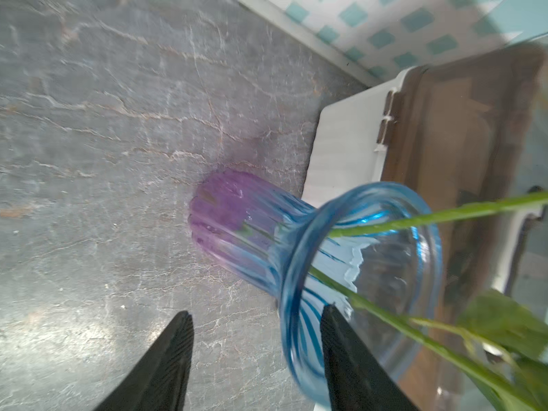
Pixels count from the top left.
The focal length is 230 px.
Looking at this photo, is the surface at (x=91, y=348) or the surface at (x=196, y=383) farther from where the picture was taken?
The surface at (x=196, y=383)
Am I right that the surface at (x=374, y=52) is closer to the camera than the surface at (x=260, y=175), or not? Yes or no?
No
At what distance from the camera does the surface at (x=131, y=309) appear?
Roughly 10.3 inches
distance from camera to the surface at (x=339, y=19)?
Roughly 13.3 inches
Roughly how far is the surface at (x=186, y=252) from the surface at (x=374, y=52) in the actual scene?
Roughly 16.2 inches
